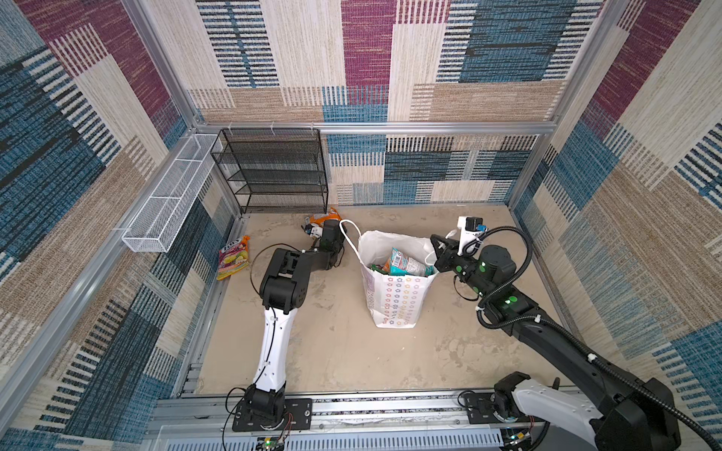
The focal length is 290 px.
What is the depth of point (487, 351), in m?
0.853
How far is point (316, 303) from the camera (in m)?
0.956
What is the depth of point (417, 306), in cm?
80.4
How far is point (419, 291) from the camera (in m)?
0.750
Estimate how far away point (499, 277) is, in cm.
56.8
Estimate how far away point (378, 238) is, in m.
0.844
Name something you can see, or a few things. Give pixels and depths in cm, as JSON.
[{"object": "black wire shelf rack", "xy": [268, 170], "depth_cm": 113.2}]
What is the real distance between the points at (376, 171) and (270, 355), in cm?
77.9
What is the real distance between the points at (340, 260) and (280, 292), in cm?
39.2
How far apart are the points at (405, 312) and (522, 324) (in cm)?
35.0
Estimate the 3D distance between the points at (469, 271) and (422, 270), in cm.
19.3
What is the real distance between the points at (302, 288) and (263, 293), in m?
0.088
